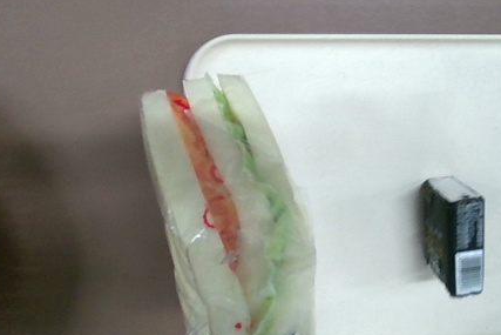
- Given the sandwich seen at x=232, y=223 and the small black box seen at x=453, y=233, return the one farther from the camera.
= small black box
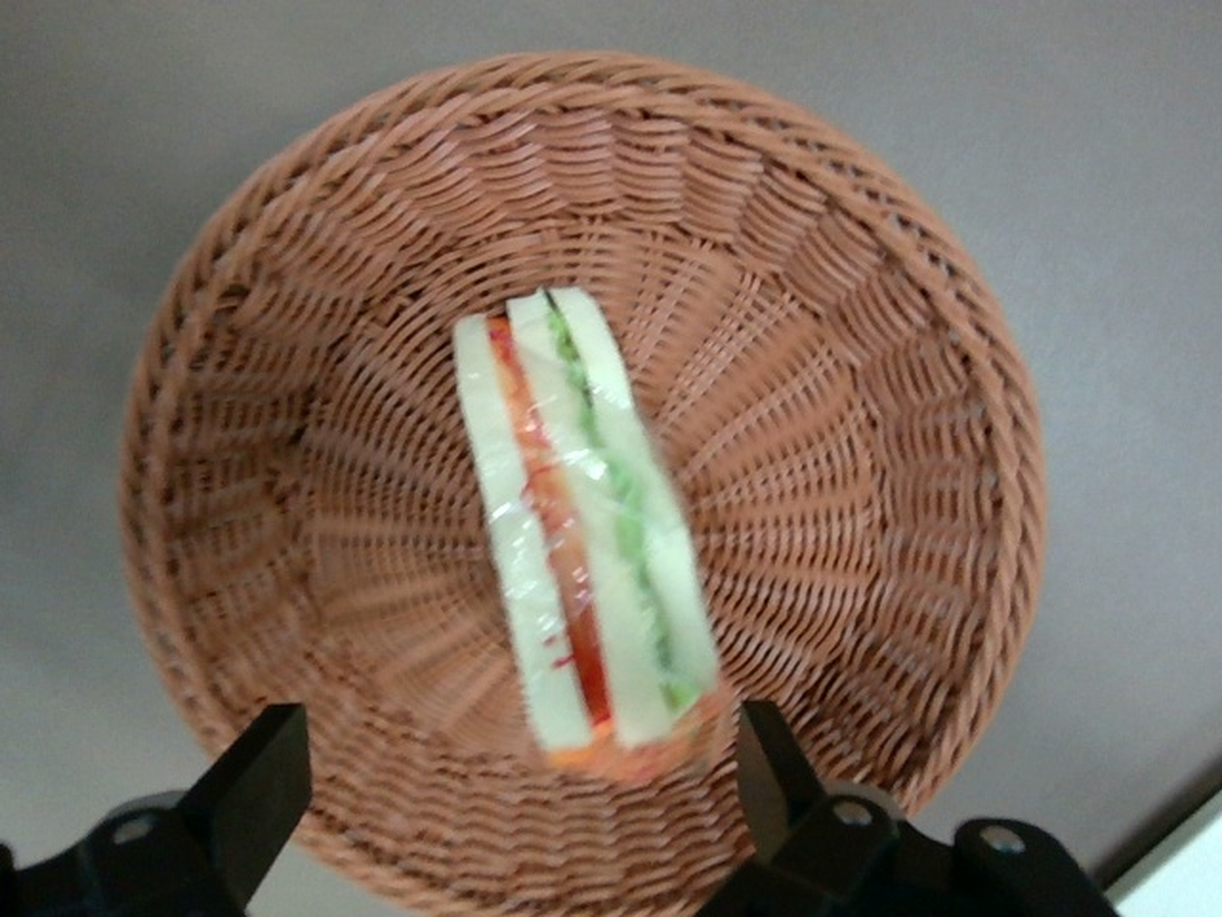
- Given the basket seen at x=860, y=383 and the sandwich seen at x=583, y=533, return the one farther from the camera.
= basket
